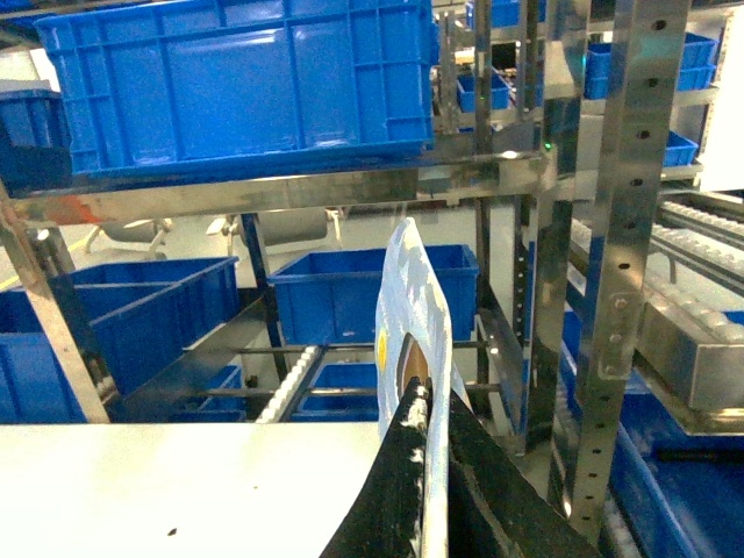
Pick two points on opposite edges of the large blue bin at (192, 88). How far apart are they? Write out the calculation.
Physical span ≈ 40.8 cm
Endpoints: (62, 88), (429, 88)
Apparent span = 429 - 62 = 367 px
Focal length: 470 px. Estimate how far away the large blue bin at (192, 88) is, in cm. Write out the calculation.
Distance = focal length × physical span / apparent span = 470 × 40.8 / 367 = 52.3 cm
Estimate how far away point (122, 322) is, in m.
0.876
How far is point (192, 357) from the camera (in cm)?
100.2
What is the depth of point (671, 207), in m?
1.163
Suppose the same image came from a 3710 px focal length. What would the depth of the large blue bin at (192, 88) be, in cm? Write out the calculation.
Distance = focal length × physical span / apparent span = 3710 × 40.8 / 367 = 412.4 cm
